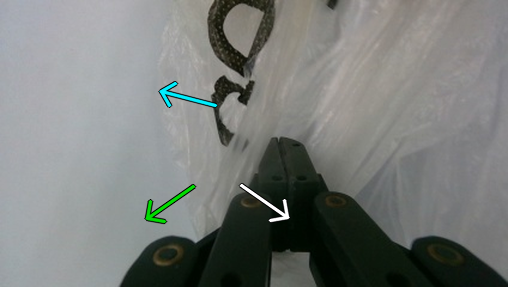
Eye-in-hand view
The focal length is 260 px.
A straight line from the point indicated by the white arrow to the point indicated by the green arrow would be 3.2 inches long.
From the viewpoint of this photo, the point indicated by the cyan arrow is 4.8 inches away.
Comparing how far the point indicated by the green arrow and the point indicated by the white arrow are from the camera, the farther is the point indicated by the green arrow.
